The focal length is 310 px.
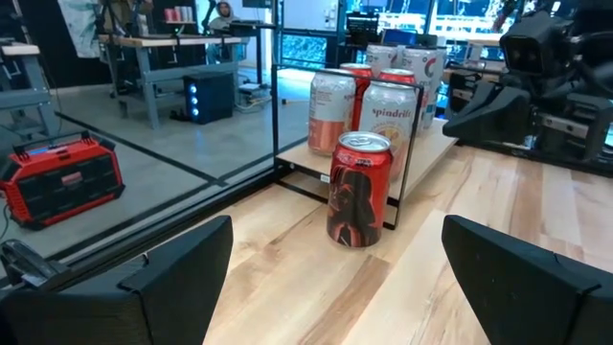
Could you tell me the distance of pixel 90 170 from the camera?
1.738 m

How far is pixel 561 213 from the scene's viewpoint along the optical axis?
1.420 feet

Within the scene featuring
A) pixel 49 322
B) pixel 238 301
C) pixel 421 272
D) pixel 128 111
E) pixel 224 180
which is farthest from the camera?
pixel 128 111

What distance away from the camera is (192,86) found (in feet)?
10.508

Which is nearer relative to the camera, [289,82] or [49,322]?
[49,322]

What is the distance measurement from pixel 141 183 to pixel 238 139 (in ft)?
3.409

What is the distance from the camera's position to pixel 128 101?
3.969 m

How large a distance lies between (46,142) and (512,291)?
2.236 m

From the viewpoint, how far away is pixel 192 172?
2290 mm

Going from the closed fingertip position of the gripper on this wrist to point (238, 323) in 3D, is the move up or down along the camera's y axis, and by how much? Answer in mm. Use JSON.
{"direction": "down", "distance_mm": 106}

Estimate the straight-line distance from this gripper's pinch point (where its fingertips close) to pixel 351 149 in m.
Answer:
0.201

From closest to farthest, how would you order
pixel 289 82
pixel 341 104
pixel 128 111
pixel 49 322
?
pixel 49 322 < pixel 341 104 < pixel 128 111 < pixel 289 82

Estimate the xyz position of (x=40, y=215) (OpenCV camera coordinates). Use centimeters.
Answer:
(-140.6, 21.4, 160.3)

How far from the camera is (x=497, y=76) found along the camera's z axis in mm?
348

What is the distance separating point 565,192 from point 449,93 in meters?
0.264

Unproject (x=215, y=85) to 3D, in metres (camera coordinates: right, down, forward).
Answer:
(-1.013, -0.958, 3.352)

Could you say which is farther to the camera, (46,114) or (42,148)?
(46,114)

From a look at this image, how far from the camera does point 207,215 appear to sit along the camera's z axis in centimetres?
39.6

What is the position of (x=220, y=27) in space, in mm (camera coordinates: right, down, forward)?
(-999, -1654, 3474)

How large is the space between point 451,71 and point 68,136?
212.0 centimetres

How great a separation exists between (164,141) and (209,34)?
1299 millimetres

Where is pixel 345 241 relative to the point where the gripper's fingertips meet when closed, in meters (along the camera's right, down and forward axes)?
(0.030, 0.056, 0.238)

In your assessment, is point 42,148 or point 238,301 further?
point 42,148

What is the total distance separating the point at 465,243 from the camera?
0.304ft

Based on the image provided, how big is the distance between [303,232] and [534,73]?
11.69 inches

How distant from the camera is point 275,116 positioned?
0.451 m

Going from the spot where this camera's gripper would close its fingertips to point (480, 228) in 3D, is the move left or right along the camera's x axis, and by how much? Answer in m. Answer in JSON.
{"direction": "right", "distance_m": 0.040}
